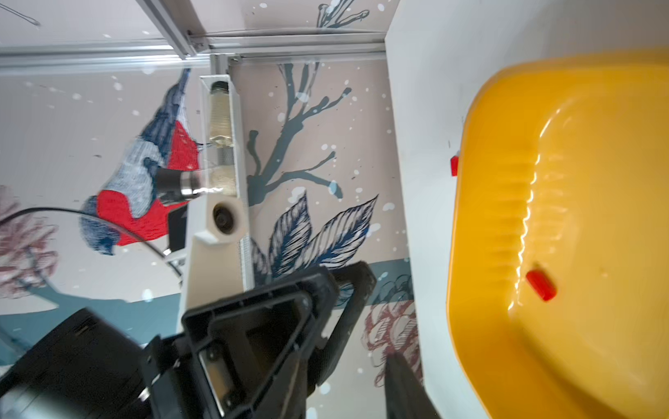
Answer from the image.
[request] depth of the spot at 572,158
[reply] 18.3 centimetres.
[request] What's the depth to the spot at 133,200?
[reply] 54.8 centimetres.
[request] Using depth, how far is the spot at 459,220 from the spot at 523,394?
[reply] 13.8 centimetres.
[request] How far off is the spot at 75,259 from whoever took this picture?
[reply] 53.9 centimetres.
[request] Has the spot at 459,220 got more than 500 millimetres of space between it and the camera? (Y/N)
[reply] N.
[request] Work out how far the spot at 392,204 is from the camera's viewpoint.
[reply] 59.2 centimetres.
